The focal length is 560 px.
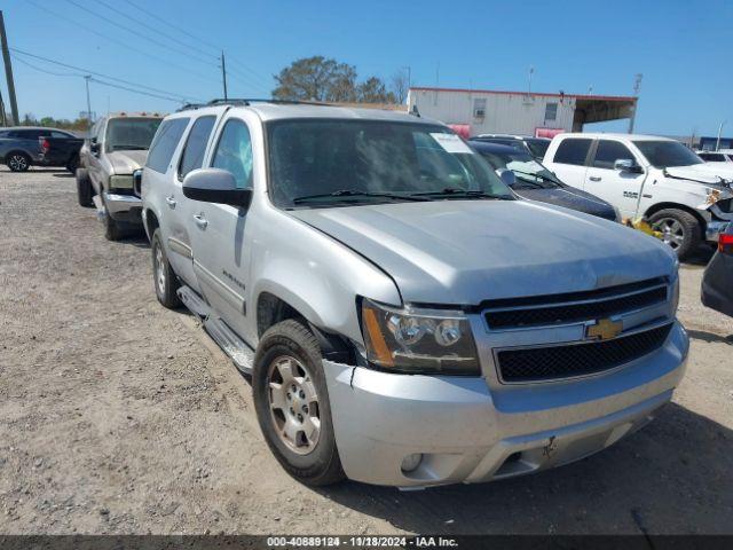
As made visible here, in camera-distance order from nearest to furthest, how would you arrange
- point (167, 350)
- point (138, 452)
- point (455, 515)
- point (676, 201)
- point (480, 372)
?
point (480, 372) < point (455, 515) < point (138, 452) < point (167, 350) < point (676, 201)

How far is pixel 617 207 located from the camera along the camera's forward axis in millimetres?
9312

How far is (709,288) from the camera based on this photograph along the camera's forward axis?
4586 mm

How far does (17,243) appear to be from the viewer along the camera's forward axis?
8477 millimetres

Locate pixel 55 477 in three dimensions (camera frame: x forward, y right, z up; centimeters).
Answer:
(293, -163, -106)

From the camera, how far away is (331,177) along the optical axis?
131 inches

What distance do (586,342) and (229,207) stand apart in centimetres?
219

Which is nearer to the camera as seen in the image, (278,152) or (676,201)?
(278,152)

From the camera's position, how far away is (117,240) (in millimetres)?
8781

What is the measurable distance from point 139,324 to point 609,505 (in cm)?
414

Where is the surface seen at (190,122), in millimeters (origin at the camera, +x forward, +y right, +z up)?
(4754, -1494, 1299)

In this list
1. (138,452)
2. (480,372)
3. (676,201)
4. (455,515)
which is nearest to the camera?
(480,372)

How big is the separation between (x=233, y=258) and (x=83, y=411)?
1426mm

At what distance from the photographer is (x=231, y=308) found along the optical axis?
3.58 meters

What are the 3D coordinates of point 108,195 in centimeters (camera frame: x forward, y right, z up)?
(815, -376, 116)

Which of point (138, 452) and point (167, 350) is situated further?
point (167, 350)

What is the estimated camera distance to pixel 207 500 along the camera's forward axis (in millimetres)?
2781

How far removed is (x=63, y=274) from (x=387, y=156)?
5077mm

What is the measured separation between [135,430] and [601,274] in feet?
9.10

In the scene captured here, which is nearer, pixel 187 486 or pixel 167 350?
pixel 187 486

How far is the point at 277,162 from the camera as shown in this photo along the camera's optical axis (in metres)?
3.28

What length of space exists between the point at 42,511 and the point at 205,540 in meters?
0.84

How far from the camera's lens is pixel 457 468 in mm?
2270
